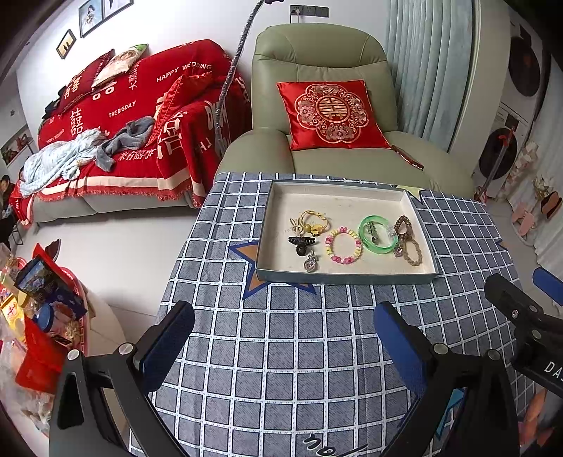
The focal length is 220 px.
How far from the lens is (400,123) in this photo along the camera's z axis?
101.2 cm

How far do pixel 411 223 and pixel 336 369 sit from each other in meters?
0.31

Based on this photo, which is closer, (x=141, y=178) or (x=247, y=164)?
(x=247, y=164)

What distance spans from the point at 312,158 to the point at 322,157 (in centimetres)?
3.8

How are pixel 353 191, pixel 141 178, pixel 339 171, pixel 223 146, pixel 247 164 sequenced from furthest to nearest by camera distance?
pixel 141 178, pixel 223 146, pixel 339 171, pixel 247 164, pixel 353 191

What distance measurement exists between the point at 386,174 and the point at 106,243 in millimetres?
1586

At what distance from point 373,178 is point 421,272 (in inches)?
15.94

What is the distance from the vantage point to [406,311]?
11.04 inches

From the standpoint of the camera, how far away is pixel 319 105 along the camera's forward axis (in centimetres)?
75.4

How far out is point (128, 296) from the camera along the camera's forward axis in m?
0.87

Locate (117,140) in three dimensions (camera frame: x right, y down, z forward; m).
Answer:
(-0.895, -0.536, 0.816)

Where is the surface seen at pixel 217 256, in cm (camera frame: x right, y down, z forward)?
(-11.2, 2.6, 35.6)

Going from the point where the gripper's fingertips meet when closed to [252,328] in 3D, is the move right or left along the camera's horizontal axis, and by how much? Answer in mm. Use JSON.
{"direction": "left", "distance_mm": 43}

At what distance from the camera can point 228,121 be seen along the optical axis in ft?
3.44

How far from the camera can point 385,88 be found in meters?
0.84

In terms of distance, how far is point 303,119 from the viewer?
0.76 m

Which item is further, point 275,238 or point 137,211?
point 137,211

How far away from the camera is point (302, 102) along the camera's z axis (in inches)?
30.06

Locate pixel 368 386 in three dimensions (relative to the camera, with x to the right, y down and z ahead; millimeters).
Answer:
(109, 189, 219)

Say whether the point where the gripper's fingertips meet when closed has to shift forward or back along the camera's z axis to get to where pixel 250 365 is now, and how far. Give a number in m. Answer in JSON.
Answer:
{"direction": "forward", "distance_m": 0.116}

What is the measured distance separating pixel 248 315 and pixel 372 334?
0.579 ft

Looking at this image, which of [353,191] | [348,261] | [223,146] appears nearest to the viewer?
[348,261]

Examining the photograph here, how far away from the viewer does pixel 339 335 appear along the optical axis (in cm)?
26.8

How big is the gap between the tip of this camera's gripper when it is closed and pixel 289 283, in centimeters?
19.3

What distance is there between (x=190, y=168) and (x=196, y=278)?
62.0 cm

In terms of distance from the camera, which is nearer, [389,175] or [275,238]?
[275,238]

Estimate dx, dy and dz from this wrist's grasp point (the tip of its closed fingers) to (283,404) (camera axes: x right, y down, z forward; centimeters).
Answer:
(-0.1, 16.8, 8.2)
